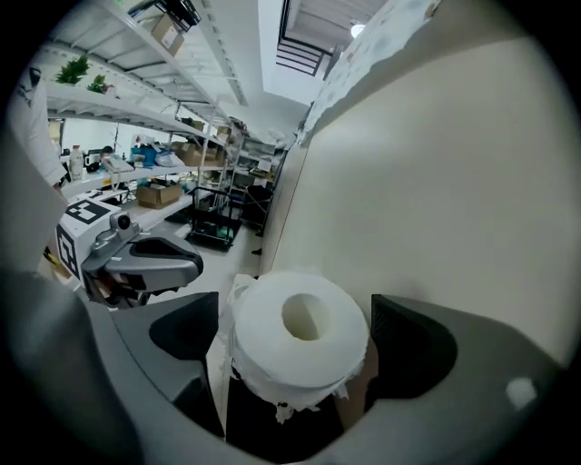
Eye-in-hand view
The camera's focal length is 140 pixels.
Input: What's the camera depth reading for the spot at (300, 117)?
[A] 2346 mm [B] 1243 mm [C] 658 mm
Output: A
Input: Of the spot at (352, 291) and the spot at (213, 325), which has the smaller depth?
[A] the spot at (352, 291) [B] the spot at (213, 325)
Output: B
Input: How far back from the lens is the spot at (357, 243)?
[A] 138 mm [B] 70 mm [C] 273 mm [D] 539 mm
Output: A
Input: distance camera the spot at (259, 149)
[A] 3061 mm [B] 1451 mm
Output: A
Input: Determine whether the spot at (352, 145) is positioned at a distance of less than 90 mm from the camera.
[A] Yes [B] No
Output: B
